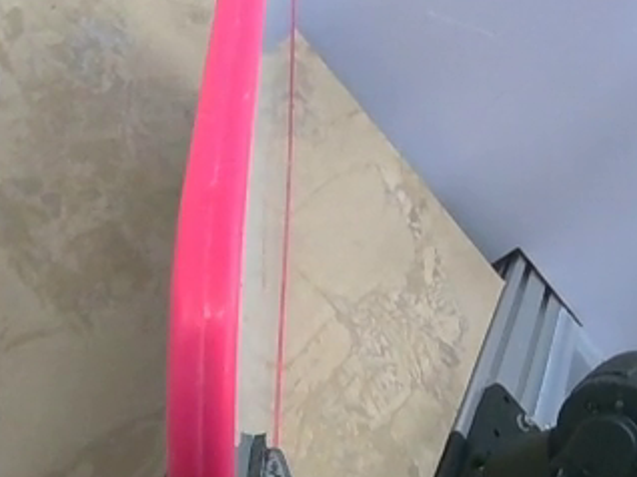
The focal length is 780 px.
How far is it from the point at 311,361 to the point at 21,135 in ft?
0.68

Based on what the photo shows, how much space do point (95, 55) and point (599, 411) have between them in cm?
35.8

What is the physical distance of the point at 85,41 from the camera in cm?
47.9

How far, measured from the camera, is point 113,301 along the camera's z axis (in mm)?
386

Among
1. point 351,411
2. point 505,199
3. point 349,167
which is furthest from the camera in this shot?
point 505,199

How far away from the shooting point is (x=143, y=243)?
1.385 ft

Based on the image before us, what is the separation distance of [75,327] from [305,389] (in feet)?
0.48

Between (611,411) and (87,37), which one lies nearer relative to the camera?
(611,411)

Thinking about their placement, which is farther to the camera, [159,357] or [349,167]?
[349,167]

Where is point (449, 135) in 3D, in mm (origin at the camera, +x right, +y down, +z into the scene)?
(116, -90, 721)

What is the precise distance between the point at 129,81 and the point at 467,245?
342 mm

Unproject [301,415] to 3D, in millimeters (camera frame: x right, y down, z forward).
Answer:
(-10, 101, 438)

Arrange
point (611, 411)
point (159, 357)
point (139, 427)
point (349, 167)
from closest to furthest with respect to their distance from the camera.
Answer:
point (139, 427) < point (159, 357) < point (611, 411) < point (349, 167)

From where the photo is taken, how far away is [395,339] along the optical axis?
544mm

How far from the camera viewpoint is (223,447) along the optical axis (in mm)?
72

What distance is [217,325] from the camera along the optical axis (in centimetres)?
6.9

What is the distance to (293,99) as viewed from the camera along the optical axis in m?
0.62

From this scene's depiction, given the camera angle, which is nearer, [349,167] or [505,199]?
[349,167]

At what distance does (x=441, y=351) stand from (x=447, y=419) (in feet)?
0.19

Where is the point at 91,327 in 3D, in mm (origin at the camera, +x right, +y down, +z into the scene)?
(-109, 43, 368)

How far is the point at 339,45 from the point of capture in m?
0.72

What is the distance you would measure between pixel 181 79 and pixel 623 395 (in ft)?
1.10

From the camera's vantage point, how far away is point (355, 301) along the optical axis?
0.53 metres
